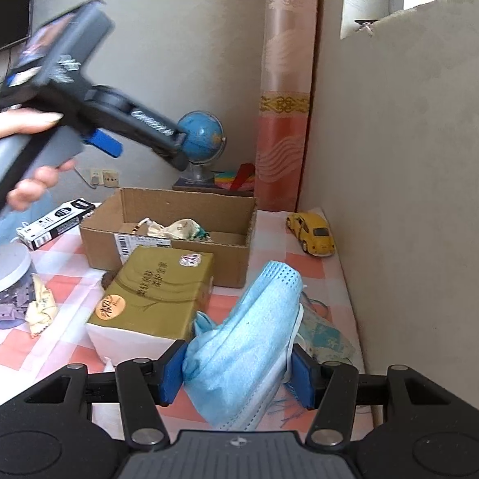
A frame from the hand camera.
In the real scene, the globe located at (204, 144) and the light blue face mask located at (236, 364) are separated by 1111 mm, point to point.
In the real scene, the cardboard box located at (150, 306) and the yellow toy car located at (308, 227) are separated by 288 mm, point to point.
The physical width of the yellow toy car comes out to 52 mm.
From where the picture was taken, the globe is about 1078 mm away.
